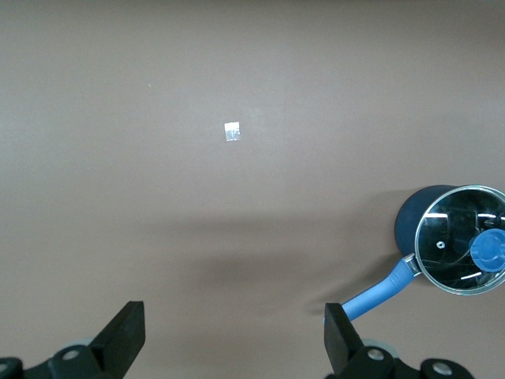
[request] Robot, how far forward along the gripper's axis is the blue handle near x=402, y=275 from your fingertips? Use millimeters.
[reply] It's 297 millimeters.
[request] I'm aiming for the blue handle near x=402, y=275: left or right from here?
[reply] Easy: right.
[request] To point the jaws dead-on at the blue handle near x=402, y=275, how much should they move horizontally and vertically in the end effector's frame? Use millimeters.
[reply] Go 238 millimeters to the right and 92 millimeters down.
